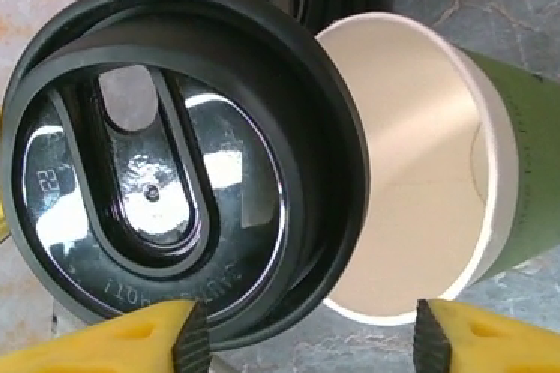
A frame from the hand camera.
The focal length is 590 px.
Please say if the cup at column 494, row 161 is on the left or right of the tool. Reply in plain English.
Horizontally, the cup at column 494, row 161 is offset from the gripper to the right.

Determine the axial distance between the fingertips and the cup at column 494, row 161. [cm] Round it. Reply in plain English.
The fingertips would draw level with the cup at column 494, row 161 after a forward move of 5 cm.

